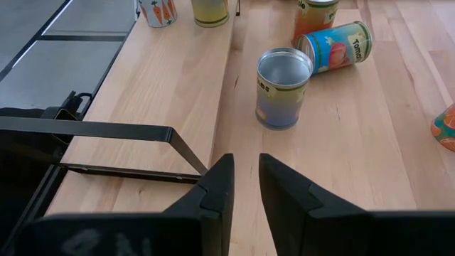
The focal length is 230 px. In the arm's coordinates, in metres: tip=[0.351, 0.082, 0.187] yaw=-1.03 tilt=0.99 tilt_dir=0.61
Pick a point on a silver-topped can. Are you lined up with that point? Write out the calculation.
Silver-topped can: at (283, 85)
Spot straight below the gripper: (252, 242)
Offset right in the picture ≈ 0.045 m
Offset up in the picture ≈ 0.147 m
Picture right, in the arm's axes = (cos(yaw), sin(yaw)) = (cos(-1.03), sin(-1.03)) = (0.515, -0.857)
Picture up, in the arm's axes = (-sin(yaw), cos(yaw)) = (0.857, 0.515)
Move = offset right × picture right + offset up × picture up = 0.045 × (0.515, -0.857) + 0.147 × (0.857, 0.515) = (0.149, 0.037) m
Target = tip + move = (0.351, 0.082) + (0.149, 0.037) = (0.500, 0.119) m
Distance to move = √(0.149² + 0.037²) = 0.154 m
Lined up (within 0.02 m)? 0.154 ≥ 0.02, so no
